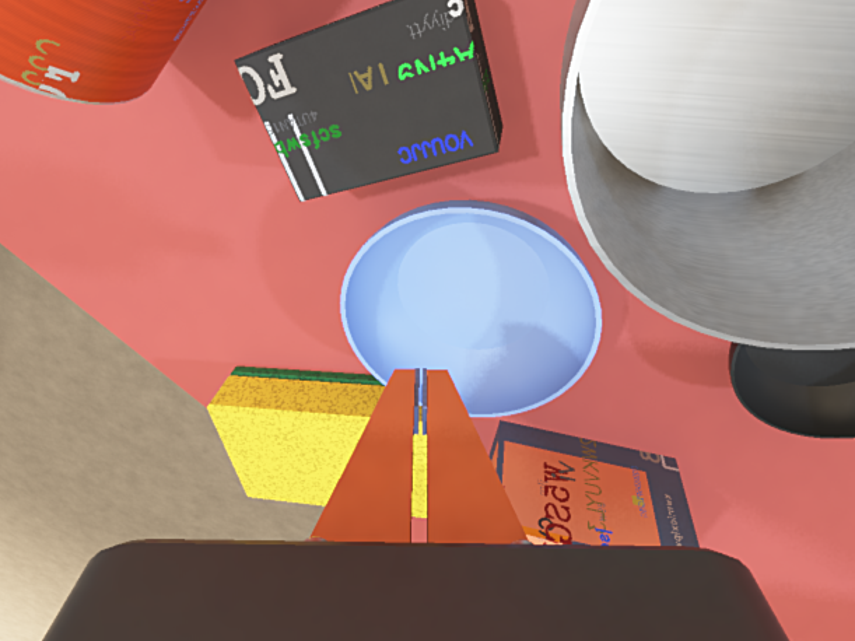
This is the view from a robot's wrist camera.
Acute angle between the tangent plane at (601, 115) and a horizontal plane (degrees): 0
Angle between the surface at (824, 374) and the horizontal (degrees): 0
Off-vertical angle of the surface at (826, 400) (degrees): 36
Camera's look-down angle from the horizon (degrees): 51
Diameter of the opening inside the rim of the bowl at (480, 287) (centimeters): 8.6
